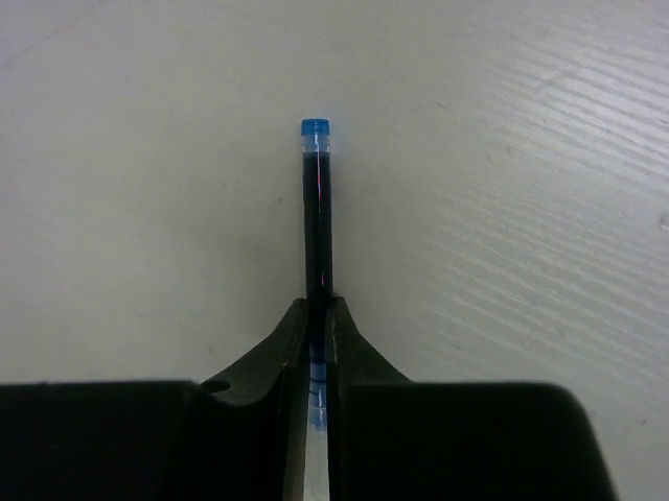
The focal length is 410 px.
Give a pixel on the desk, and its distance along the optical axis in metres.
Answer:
[523,157], 0.128 metres

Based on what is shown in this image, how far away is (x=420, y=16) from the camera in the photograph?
12.7 centimetres

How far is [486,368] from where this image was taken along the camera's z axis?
14.2 centimetres

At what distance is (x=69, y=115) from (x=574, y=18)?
18.1 centimetres

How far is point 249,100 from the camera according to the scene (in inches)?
5.68

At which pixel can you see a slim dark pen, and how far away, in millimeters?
(317, 209), 141 millimeters

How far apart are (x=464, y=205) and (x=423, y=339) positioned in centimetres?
4.9

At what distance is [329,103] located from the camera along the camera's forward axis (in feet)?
0.453

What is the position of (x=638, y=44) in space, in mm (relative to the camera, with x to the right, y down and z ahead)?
(85, -59, 116)

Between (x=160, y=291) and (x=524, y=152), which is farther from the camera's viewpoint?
(x=160, y=291)

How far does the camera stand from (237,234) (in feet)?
0.508

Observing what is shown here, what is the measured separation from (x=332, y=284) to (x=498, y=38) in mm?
95

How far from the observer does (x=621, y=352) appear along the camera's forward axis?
13.2 centimetres

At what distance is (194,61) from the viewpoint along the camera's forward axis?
14.6 centimetres

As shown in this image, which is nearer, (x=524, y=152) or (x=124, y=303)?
(x=524, y=152)

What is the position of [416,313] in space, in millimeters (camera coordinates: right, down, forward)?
(28, 21, 145)

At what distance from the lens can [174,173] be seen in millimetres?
156

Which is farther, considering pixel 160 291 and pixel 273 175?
pixel 160 291
